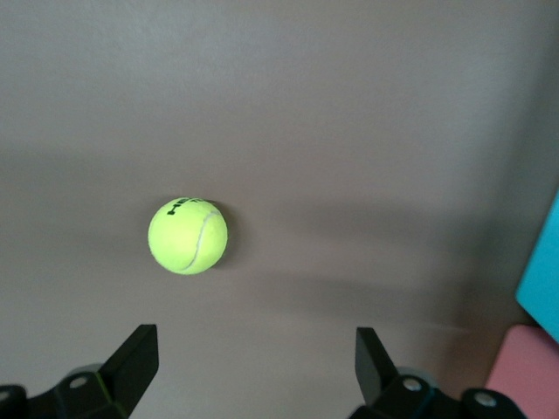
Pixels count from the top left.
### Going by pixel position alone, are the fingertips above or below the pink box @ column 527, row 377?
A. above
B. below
A. above

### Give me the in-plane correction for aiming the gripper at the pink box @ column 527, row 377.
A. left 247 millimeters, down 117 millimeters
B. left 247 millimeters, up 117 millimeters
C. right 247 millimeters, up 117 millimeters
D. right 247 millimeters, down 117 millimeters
D. right 247 millimeters, down 117 millimeters

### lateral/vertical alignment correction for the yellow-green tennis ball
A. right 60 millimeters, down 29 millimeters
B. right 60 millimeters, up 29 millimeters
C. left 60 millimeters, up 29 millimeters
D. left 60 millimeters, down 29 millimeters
C. left 60 millimeters, up 29 millimeters

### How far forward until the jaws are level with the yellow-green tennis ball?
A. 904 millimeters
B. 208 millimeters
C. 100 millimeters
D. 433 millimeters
C. 100 millimeters

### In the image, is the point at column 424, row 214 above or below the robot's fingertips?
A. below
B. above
B. above

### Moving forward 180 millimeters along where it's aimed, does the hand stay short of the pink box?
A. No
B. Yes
A. No

